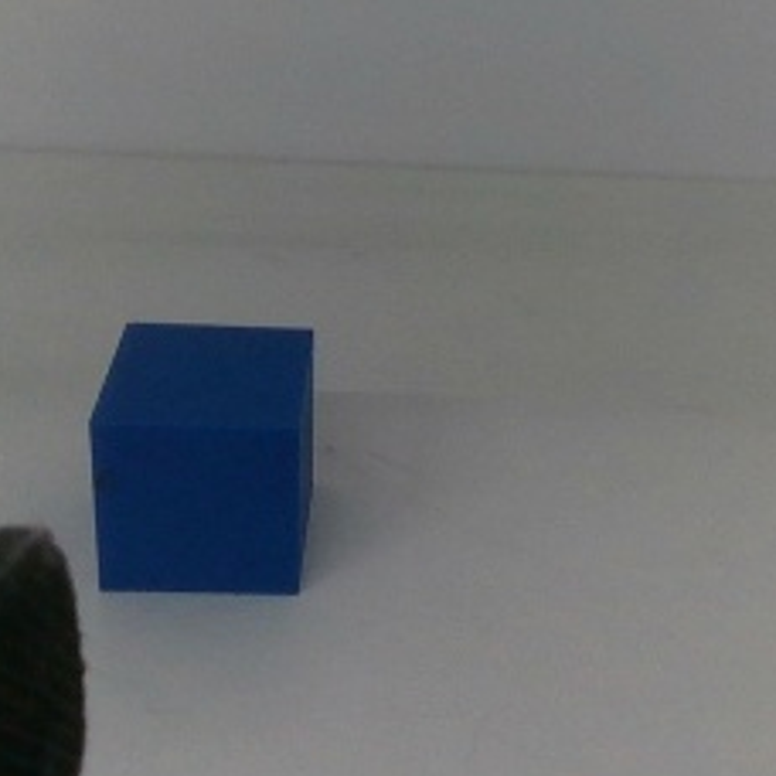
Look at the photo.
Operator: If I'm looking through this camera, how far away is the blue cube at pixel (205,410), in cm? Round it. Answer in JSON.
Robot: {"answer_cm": 38}
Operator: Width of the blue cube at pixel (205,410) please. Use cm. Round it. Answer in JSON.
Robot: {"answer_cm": 5}
